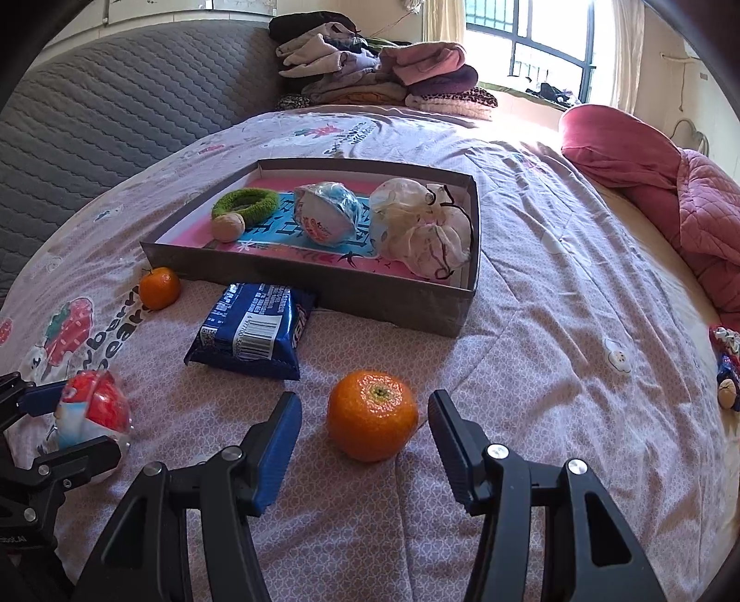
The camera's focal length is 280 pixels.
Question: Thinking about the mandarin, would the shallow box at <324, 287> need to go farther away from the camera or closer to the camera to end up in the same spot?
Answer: Closer.

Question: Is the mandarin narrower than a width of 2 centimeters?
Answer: Nope.

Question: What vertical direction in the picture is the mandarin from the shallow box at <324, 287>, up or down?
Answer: Down.

